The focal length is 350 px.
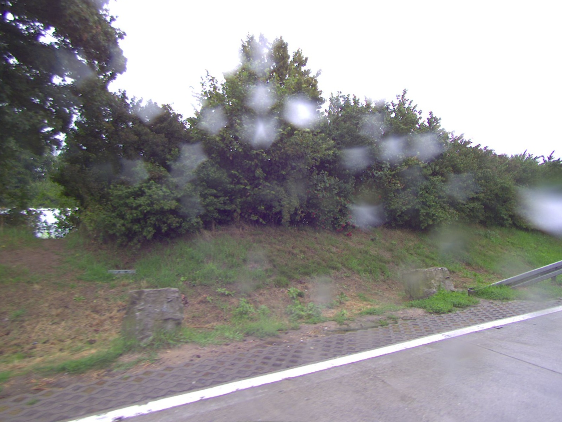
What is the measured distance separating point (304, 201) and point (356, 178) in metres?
2.81

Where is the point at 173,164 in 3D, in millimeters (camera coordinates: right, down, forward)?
(-2710, -1124, 8603)

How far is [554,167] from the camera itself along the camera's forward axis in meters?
17.4

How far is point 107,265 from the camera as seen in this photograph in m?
7.08

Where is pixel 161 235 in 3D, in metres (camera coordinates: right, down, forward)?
(-2.89, 0.56, 8.21)

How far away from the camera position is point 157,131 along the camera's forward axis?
8.52m

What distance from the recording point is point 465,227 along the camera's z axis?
45.5 ft

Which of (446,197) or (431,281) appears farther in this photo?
(446,197)

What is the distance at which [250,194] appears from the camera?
9.04m

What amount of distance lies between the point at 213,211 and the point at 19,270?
13.5 feet

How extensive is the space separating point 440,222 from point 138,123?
9.95 metres

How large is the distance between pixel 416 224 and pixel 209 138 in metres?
8.22

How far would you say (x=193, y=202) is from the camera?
27.5ft

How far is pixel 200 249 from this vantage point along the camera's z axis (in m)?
7.82

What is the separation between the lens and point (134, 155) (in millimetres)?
8319

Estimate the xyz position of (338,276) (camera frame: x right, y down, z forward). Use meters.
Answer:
(1.38, 1.52, 8.44)

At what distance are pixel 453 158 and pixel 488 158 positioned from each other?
123 inches

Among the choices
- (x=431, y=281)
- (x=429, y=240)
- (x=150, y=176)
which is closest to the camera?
(x=431, y=281)

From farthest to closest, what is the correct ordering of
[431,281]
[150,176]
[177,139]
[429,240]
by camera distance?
[429,240]
[177,139]
[150,176]
[431,281]

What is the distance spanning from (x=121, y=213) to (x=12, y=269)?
2.38 metres

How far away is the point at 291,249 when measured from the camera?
8726 mm

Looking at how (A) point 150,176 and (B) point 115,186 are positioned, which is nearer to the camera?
(B) point 115,186

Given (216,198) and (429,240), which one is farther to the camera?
(429,240)
